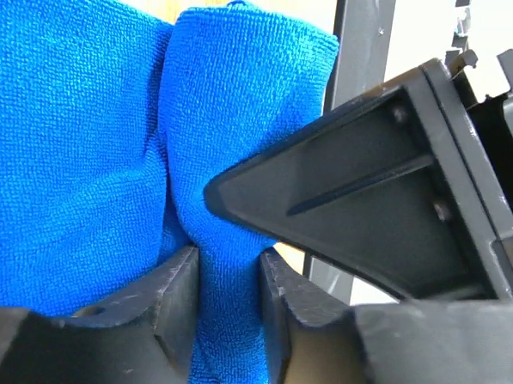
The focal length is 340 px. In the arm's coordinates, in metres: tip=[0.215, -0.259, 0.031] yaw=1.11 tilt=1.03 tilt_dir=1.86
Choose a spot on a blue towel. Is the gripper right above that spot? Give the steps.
Blue towel: at (66, 155)
Where the gripper would land: (227, 247)
Offset right in the image ≈ -0.057 m
Offset up in the image ≈ 0.044 m
Image right, in the arm's axes = (cos(yaw), sin(yaw)) = (cos(1.11), sin(1.11)) = (0.445, 0.896)
Image up, in the arm's axes = (-sin(yaw), cos(yaw)) = (-0.896, 0.445)
Move = offset right × image right + offset up × image up = -0.057 × (0.445, 0.896) + 0.044 × (-0.896, 0.445) = (-0.065, -0.031) m
Target = tip + move = (0.215, -0.259) + (-0.065, -0.031) = (0.150, -0.290) m
Length of the move = √((-0.065)² + (-0.031)²) = 0.072 m
Lined up (within 0.02 m)? 0.072 ≥ 0.02, so no
